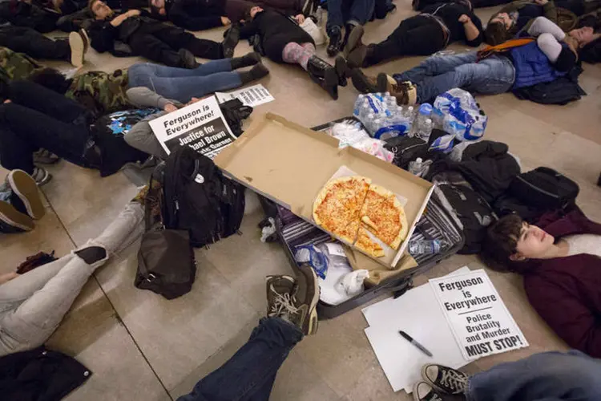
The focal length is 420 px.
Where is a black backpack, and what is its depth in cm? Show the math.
Location: (200, 198)
Edges: (171, 152), (225, 236)
Apparent span = sqrt((225 - 171)^2 + (236 - 152)^2) = 100 px
Real span ≈ 41.4 cm
Distance = focal length * real span / apparent span = 420 * 41.4 / 100 = 173.9 cm
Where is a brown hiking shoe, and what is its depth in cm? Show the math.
Location: (295, 299)
Edges: (286, 276), (307, 334)
Apparent span = sqrt((307 - 286)^2 + (334 - 276)^2) = 62 px
Real span ≈ 22.6 cm
Distance = focal length * real span / apparent span = 420 * 22.6 / 62 = 153.1 cm
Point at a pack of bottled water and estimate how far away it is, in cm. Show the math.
Location: (383, 115)
Edges: (355, 103), (411, 127)
Apparent span = sqrt((411 - 355)^2 + (127 - 103)^2) = 61 px
Real span ≈ 31.0 cm
Distance = focal length * real span / apparent span = 420 * 31.0 / 61 = 213.4 cm
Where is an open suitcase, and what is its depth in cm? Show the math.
Location: (396, 284)
Edges: (279, 239), (460, 249)
Apparent span = sqrt((460 - 279)^2 + (249 - 239)^2) = 181 px
Real span ≈ 75.8 cm
Distance = focal length * real span / apparent span = 420 * 75.8 / 181 = 175.9 cm
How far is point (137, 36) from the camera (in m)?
2.751
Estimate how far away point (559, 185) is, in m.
1.794
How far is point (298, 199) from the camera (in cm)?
170.9
